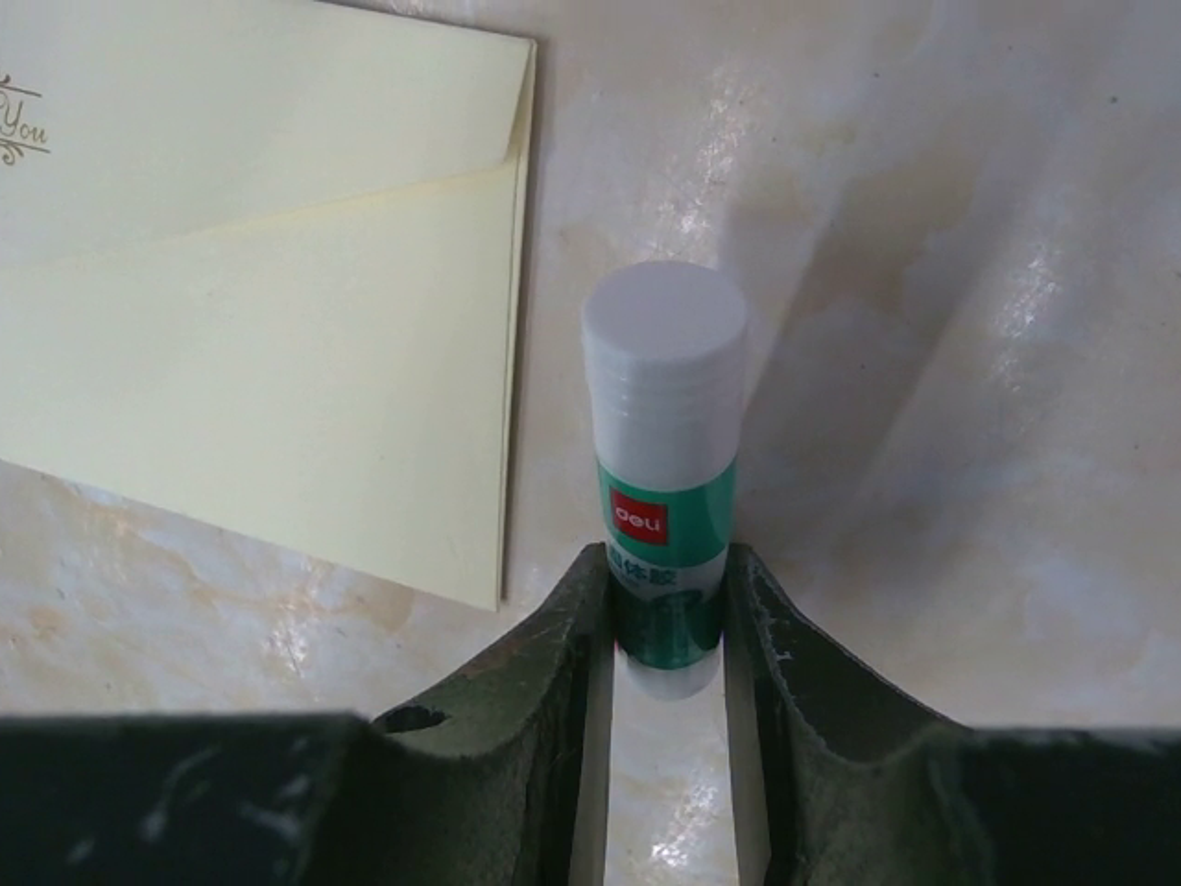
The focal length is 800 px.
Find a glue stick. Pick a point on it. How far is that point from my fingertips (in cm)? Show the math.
Where the fingertips would meet: pixel (674, 559), depth ≈ 14.9 cm
Glue stick: pixel (665, 312), depth ≈ 9.4 cm
Ahead = object depth - fingertip depth = 9.4 - 14.9 = -5.5 cm
Right of the fingertips ≈ 0.0 cm
Down from the fingertips ≈ -3.6 cm
Distance = √(ahead² + right² + down²) = √((-5.5)² + 0.0² + (-3.6)²) = 6.6 cm
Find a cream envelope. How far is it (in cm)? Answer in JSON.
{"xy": [220, 174], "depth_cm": 14.1}
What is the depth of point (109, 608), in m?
0.20
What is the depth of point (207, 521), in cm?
18.0
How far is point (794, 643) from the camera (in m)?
0.10
